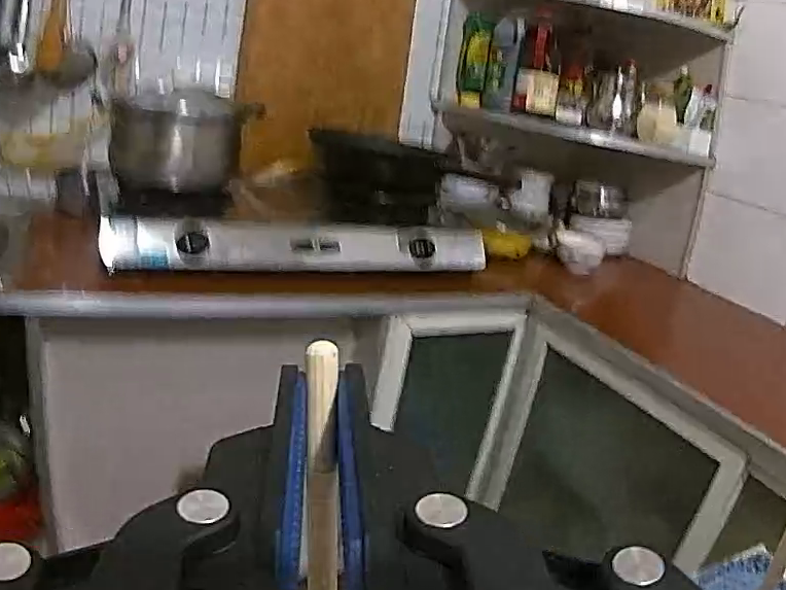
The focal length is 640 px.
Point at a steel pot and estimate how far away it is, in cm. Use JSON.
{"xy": [168, 138], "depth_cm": 106.0}
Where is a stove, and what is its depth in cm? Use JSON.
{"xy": [271, 227], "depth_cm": 106.3}
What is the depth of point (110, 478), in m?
1.070
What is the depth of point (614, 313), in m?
1.129
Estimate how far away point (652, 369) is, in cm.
89.8
